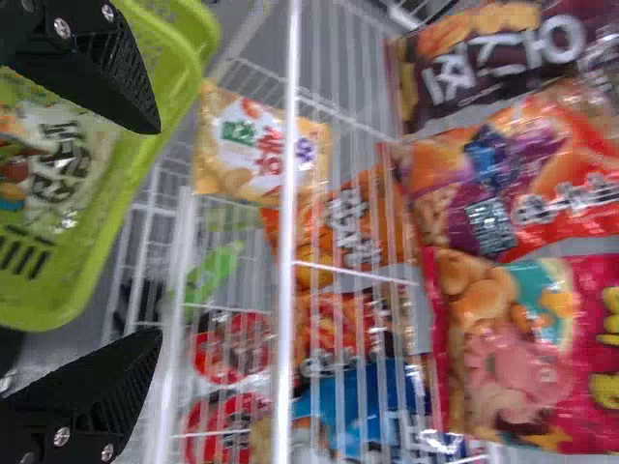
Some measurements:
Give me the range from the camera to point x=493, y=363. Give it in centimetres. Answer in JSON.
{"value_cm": 31.8}

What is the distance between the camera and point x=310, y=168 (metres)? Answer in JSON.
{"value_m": 0.627}

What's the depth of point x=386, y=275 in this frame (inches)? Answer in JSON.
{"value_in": 20.8}

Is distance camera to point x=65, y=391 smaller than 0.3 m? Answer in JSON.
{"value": true}

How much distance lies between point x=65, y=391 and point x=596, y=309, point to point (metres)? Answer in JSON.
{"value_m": 0.348}

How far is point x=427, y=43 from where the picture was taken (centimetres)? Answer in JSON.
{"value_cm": 43.1}

